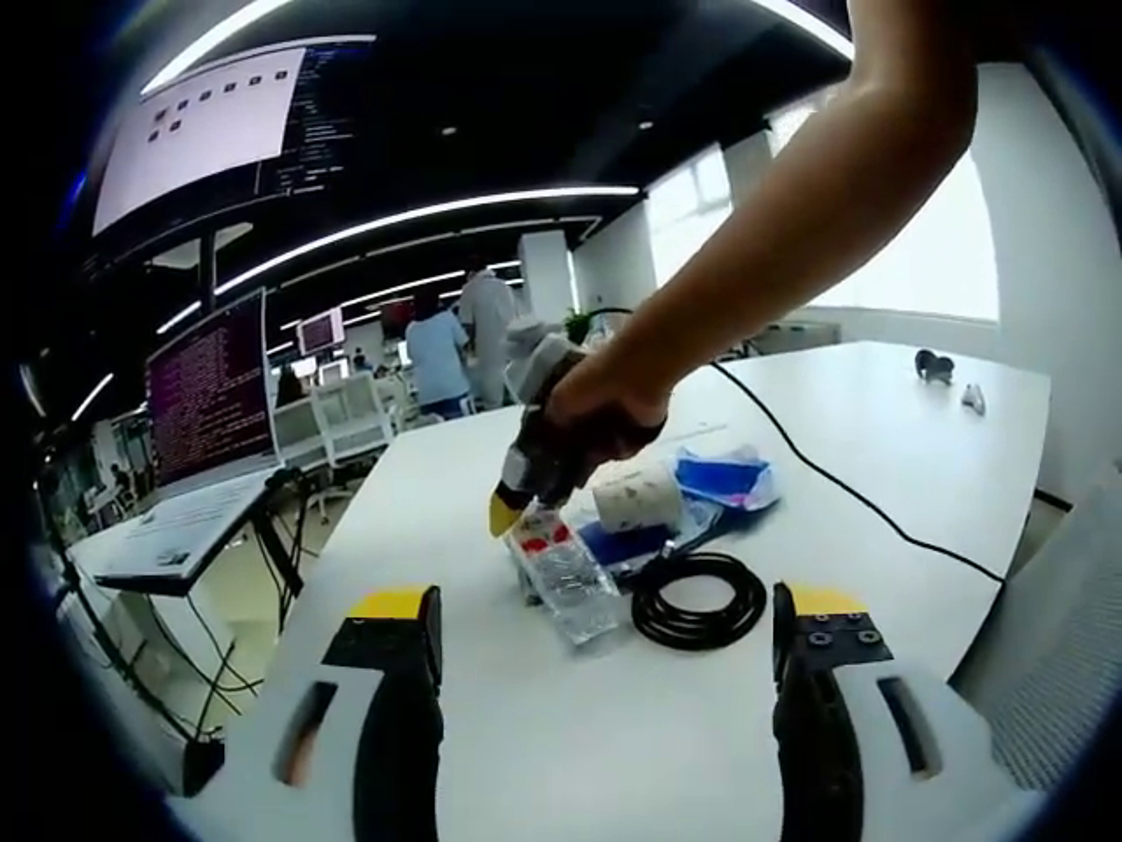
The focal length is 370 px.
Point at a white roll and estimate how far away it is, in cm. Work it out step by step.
Pixel: (644, 499)
Opposite edges: (598, 510), (678, 490)
Apparent size = √((678 - 598)² + (510 - 490)²) = 82 px
True size ≈ 8.4 cm
Depth = focal length × true size / apparent size = 370 × 8.4 / 82 = 37.9 cm
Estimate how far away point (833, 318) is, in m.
2.340
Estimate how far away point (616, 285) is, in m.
5.560
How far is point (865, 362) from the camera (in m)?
1.114
